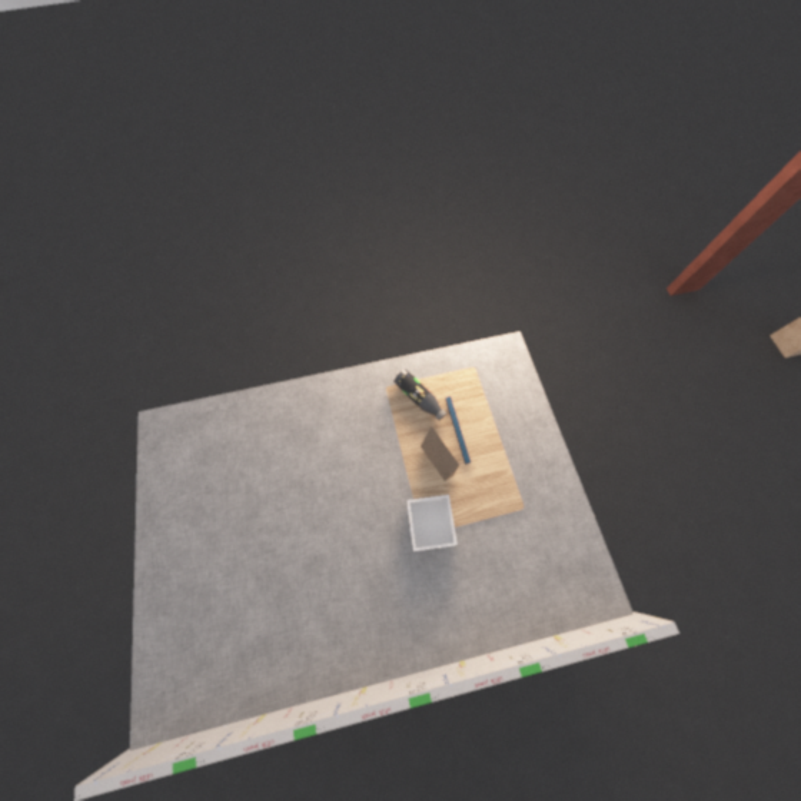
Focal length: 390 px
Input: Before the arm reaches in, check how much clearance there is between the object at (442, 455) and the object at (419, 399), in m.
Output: 0.056 m
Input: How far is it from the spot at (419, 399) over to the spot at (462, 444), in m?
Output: 0.164 m
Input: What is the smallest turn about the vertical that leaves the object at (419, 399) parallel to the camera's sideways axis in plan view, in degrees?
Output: 47°
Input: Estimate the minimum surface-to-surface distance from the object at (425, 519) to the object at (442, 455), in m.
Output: 0.041 m
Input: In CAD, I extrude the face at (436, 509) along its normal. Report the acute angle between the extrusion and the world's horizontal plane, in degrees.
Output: 89°
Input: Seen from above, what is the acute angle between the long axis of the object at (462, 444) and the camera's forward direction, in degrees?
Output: 11°
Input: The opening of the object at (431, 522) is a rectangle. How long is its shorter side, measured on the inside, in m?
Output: 0.092 m
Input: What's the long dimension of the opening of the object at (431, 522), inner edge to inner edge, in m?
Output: 0.106 m
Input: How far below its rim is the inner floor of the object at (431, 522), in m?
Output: 0.041 m
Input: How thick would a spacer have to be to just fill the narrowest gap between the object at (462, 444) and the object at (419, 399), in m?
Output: 0.014 m
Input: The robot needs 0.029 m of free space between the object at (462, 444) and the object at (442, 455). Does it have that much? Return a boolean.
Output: True
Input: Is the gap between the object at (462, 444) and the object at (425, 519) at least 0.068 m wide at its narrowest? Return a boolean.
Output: True
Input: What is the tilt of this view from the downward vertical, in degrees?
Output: 22°
